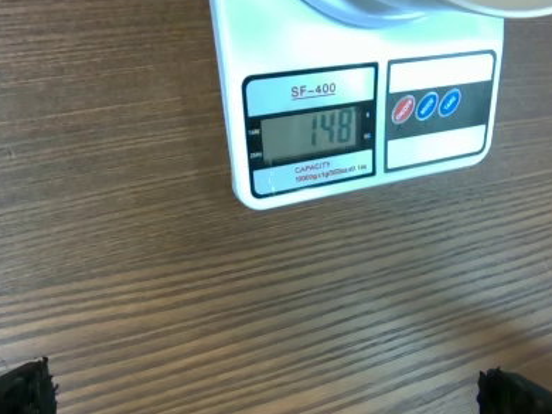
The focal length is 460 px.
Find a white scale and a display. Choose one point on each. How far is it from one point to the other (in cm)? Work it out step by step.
White scale: pixel (360, 78), depth ≈ 21.3 cm
Display: pixel (300, 135), depth ≈ 21.2 cm
Difference in the image plane ≈ 3.9 cm
Depth difference = 21.3 − 21.2 = 0.1 cm
Distance = √(difference in the image plane² + depth difference²) = √(3.9² + 0.1²) = 3.9 cm
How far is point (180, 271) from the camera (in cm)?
22.6
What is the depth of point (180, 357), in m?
0.237
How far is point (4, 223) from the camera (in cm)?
19.2
